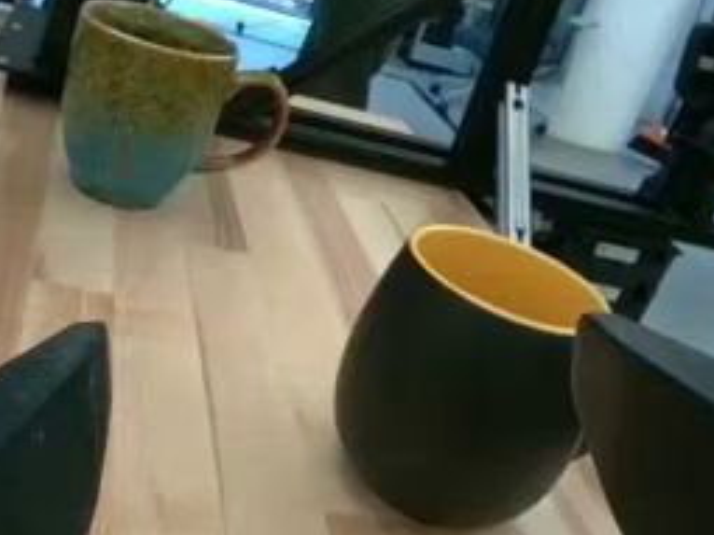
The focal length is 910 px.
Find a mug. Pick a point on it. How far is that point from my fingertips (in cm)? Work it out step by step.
Where the fingertips would meet: at (339, 358), depth ≈ 11.0 cm
Mug: at (155, 79), depth ≈ 54.7 cm
Ahead = object depth - fingertip depth = 54.7 - 11.0 = 43.7 cm
Right of the fingertips ≈ -7.0 cm
Down from the fingertips ≈ -9.1 cm
Distance = √(ahead² + right² + down²) = √(43.7² + (-7.0)² + (-9.1)²) = 45.2 cm
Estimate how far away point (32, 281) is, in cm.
47.9
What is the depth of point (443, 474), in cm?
36.5
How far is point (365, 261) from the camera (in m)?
0.63
